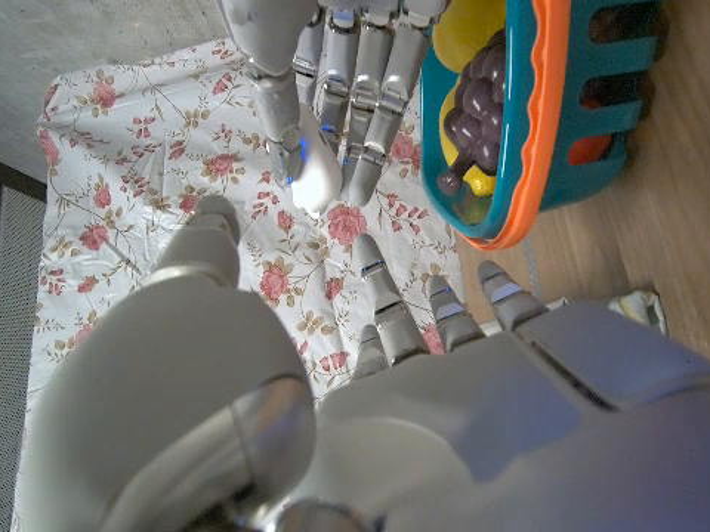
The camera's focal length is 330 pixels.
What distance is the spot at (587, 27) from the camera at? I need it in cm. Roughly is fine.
15 cm

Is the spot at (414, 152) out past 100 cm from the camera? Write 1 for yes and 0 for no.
0

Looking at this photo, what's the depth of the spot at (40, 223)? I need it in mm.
1459 mm

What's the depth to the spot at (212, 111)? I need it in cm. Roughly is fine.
78 cm

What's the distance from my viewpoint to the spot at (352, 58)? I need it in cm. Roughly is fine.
20 cm

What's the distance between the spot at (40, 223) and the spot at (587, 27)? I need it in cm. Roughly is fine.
195 cm

